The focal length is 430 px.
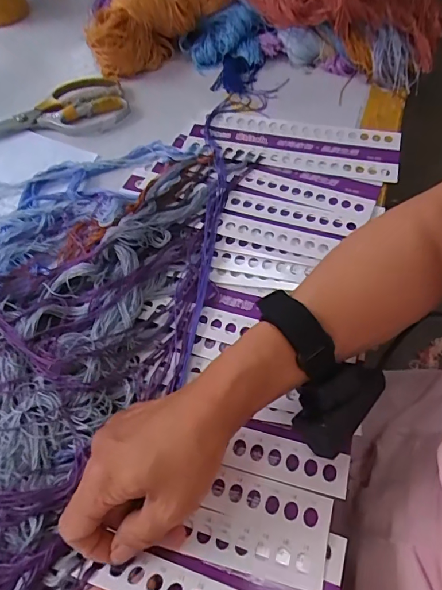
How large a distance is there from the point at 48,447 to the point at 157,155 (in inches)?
13.05

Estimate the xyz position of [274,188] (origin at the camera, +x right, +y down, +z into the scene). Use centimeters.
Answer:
(5.7, -11.5, 46.8)

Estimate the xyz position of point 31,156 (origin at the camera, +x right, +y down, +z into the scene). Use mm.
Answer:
(-231, -168, 526)

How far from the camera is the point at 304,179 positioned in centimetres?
47.6

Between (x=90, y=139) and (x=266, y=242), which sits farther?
(x=90, y=139)

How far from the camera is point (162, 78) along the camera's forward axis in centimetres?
60.4

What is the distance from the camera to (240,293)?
40.3cm

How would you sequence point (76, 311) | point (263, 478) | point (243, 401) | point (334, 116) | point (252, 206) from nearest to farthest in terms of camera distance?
1. point (243, 401)
2. point (263, 478)
3. point (76, 311)
4. point (252, 206)
5. point (334, 116)

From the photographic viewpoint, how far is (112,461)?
25.9 cm

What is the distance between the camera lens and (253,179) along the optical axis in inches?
18.70

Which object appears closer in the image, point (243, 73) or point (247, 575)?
point (247, 575)

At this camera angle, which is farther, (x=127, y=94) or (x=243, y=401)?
(x=127, y=94)

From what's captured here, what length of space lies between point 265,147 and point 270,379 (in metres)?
0.318

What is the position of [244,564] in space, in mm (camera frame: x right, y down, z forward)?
(15, 173, 284)

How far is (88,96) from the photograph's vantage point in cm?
56.5

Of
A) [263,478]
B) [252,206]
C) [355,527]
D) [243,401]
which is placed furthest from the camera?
[252,206]

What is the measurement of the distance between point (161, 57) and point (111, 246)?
357 mm

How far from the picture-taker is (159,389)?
357mm

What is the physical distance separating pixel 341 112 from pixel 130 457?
474 millimetres

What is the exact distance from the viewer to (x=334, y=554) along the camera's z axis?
28.7cm

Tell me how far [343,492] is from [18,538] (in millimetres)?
221

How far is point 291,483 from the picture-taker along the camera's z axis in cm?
31.4

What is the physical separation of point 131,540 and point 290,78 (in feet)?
1.835
